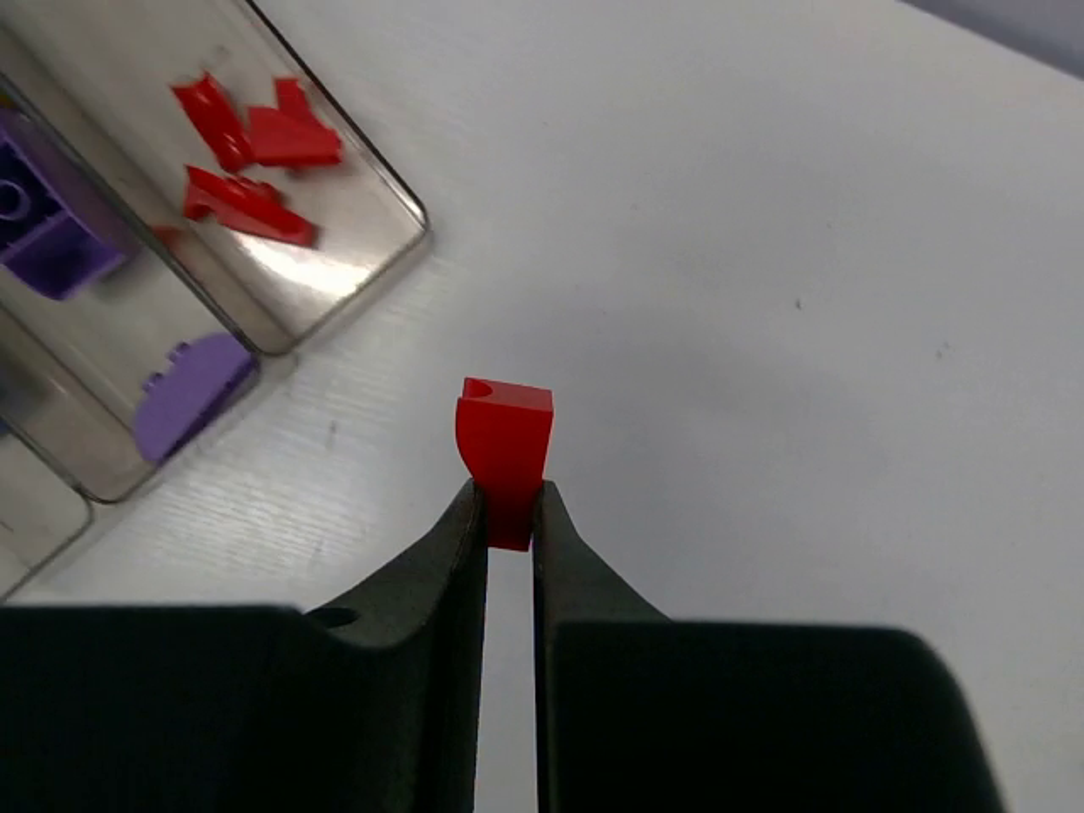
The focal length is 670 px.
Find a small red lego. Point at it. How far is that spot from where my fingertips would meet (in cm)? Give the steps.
Where the fingertips would meet: at (513, 489), depth: about 14.9 cm
Small red lego: at (505, 442), depth: about 13.5 cm
Ahead = object depth - fingertip depth = 13.5 - 14.9 = -1.4 cm
Right of the fingertips: about -0.1 cm
Down from the fingertips: about -1.1 cm
Distance = sqrt(ahead^2 + right^2 + down^2) = sqrt((-1.4)^2 + (-0.1)^2 + (-1.1)^2) = 1.8 cm
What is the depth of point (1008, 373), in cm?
32.8
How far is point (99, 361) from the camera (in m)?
0.278
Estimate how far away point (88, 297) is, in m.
0.274
